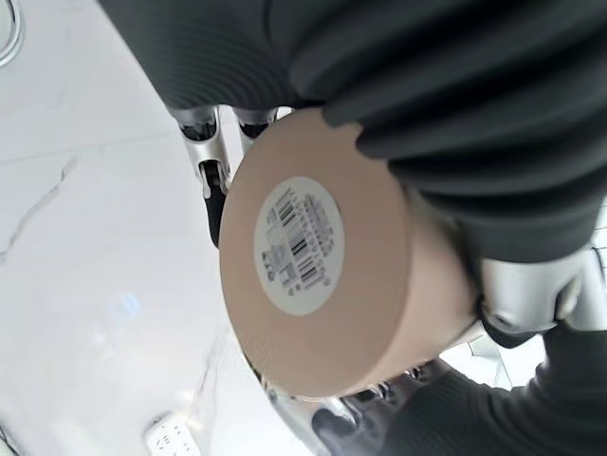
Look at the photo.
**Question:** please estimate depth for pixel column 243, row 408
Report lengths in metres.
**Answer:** About 0.721 metres from the camera.

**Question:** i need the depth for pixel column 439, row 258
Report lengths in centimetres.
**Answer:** Estimated at 7.3 centimetres.

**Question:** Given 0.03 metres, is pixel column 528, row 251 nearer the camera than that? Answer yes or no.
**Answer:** No.

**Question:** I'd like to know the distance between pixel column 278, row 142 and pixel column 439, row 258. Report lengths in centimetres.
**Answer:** Straight line: 5.8 centimetres.

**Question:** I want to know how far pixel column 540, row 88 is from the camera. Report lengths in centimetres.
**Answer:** 4.6 centimetres or so.

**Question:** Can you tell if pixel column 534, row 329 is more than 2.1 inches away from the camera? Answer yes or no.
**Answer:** Yes.

